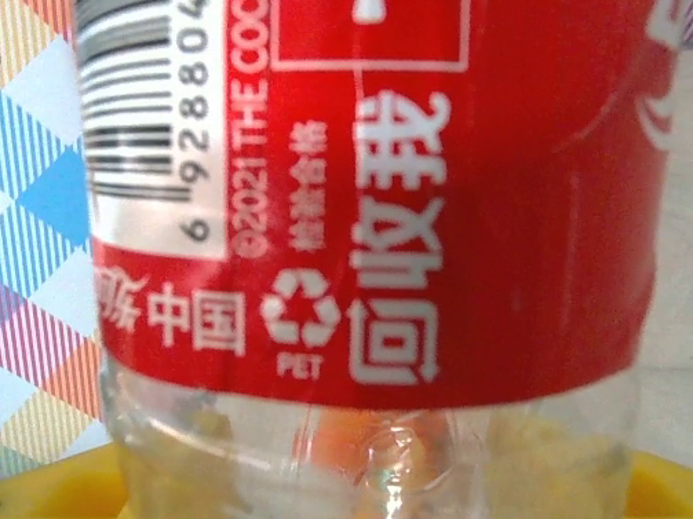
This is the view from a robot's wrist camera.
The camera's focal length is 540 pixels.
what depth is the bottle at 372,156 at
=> 6.0 centimeters.
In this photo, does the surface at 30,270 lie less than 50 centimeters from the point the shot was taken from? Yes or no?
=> No.
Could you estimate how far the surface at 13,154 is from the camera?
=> 60.8 centimeters.
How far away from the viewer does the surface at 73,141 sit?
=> 62.8 centimeters.
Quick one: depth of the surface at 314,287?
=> 6.2 centimeters.
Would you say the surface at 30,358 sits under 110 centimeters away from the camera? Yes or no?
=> Yes.
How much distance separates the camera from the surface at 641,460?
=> 7.4 centimeters.
